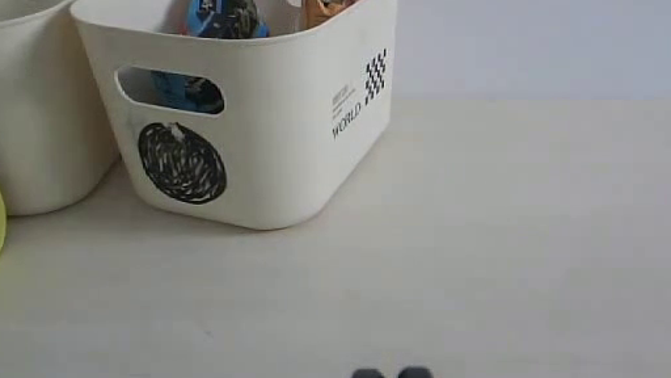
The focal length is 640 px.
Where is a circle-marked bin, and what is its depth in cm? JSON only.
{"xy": [283, 110], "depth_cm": 40.8}
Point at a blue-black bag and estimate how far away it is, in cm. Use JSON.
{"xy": [222, 0], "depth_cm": 50.0}
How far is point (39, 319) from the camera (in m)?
0.393
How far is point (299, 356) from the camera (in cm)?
36.9
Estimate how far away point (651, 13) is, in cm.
61.1
